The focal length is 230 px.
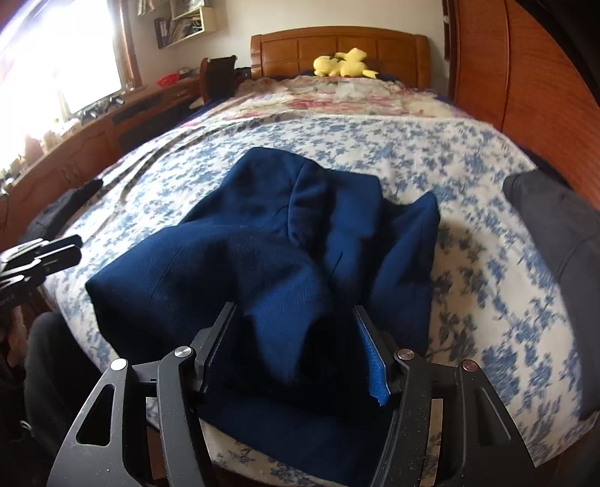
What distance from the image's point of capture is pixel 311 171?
281mm

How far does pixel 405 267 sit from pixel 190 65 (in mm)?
2571

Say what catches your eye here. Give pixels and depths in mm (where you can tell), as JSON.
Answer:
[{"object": "dark blue garment", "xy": [284, 262], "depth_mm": 148}, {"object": "grey garment", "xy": [554, 224]}]

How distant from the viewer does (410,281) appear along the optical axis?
0.528 ft

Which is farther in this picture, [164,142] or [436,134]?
[164,142]

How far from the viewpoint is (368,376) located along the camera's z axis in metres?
0.075

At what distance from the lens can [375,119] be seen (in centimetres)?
61.4

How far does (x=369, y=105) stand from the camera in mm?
815

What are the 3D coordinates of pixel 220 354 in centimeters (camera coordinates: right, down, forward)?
(-2.9, 4.2, 8.0)

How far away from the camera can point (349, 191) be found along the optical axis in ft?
0.851

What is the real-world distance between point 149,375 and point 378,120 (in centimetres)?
77.7

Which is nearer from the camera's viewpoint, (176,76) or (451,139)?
(451,139)

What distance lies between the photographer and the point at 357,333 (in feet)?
0.302

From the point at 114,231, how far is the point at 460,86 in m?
1.800

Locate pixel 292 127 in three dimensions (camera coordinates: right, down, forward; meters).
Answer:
(-0.004, -0.352, 0.612)

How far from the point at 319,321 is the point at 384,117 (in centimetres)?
74.1

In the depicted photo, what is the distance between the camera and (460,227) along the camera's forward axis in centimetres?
25.8

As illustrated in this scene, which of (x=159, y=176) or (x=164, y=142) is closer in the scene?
(x=159, y=176)
